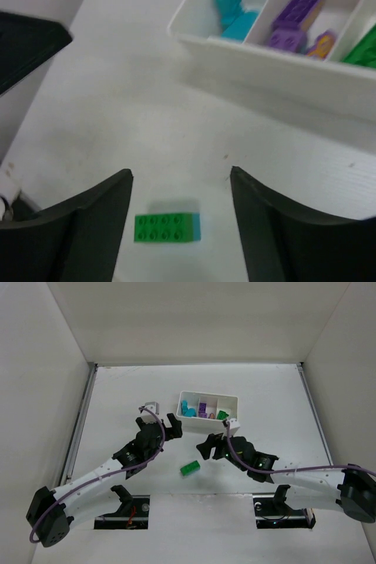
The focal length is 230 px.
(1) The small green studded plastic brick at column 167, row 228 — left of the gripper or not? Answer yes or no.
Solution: Yes
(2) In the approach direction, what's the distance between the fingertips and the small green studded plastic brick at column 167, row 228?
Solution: That'd be 0.9 centimeters.
